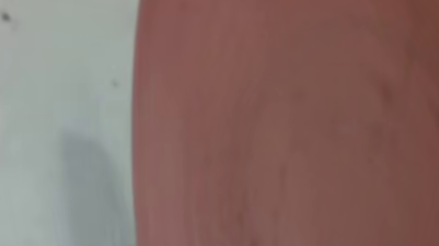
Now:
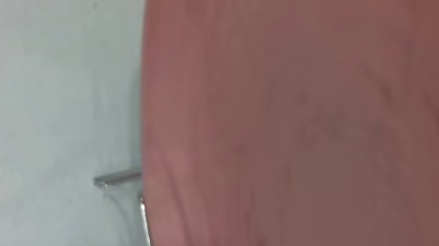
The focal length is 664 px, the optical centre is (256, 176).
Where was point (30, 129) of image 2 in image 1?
[55, 215]
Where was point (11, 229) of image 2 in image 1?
out of view
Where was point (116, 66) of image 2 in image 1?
[128, 159]
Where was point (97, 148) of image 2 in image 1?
[114, 231]
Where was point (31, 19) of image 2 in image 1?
[55, 119]
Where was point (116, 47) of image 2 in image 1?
[128, 143]
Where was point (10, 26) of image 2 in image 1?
[38, 126]
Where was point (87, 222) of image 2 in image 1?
out of view
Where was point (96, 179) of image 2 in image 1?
out of view
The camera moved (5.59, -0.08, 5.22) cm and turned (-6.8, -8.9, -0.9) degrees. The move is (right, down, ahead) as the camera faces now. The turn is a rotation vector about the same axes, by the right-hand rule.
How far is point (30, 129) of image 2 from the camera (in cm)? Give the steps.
In image 1: (55, 215)
Lens distortion: small
Without the rotation = (55, 215) rotated by (6.8, 8.9, 0.9) degrees = (163, 134)
Shift in x = 163 − 30 = 133 px
Pixels from centre = 163 − 256 = -93 px
Depth = (focal length × move right − pixels from centre × move ahead) ÷ shift = (664 × 5.59 − (-93) × 5.22) ÷ 133 = (3711.76 − (-485.46)) ÷ 133 = 4197.22 ÷ 133 = 31.6 cm
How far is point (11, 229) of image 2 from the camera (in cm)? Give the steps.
In image 1: out of view, so can't triangulate
Estimated depth ≈ 30.5 cm
